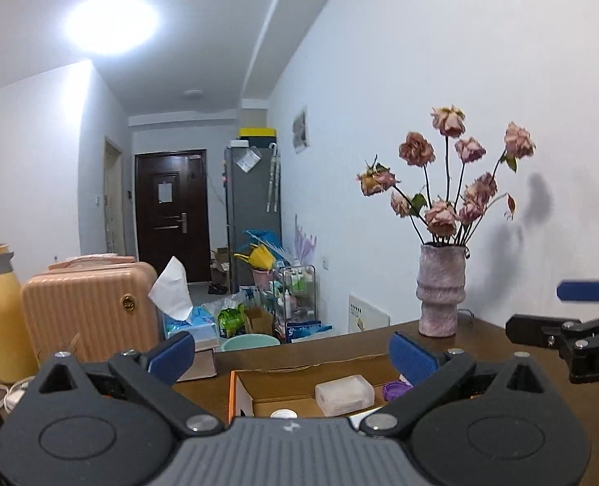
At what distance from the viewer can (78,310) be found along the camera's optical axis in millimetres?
455

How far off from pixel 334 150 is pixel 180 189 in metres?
3.36

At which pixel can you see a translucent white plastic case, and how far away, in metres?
(344, 394), 0.442 metres

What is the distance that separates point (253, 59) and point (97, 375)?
314.1cm

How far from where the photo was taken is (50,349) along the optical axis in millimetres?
428

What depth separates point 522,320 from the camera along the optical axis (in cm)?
14.7

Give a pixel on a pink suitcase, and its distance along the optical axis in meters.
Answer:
(89, 308), 0.463 meters

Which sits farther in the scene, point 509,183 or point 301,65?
point 301,65

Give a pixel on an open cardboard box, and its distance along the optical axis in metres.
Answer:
[311,370], 0.485 metres

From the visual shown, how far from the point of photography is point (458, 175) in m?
0.88

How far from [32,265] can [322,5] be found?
3.21 metres

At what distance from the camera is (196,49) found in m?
2.42

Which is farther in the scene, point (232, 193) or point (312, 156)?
point (232, 193)

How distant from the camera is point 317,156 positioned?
210.3 centimetres

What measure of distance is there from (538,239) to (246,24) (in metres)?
2.61

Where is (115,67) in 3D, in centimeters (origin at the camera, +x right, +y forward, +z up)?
(-188.7, 236.7, 185.9)

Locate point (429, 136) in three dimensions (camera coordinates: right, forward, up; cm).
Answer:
(47.2, 99.3, 39.2)

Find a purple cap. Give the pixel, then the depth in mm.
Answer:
(395,389), 465 mm

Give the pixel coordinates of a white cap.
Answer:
(283,413)

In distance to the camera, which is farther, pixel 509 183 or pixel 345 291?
pixel 345 291

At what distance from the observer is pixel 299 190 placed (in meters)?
2.57

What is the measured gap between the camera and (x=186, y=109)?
13.205ft
